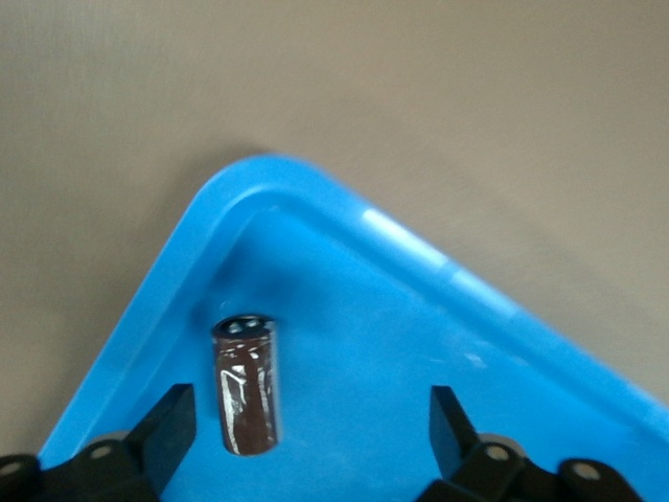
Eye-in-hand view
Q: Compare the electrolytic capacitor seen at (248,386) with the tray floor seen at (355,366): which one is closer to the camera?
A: The electrolytic capacitor.
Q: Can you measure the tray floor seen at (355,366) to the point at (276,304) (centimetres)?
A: 5.5 cm.
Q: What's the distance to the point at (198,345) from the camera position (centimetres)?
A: 19.8 cm.
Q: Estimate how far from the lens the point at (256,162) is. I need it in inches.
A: 6.1 in.
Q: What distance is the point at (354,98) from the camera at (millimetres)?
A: 187 mm.
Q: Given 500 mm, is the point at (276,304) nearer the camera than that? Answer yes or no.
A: Yes.
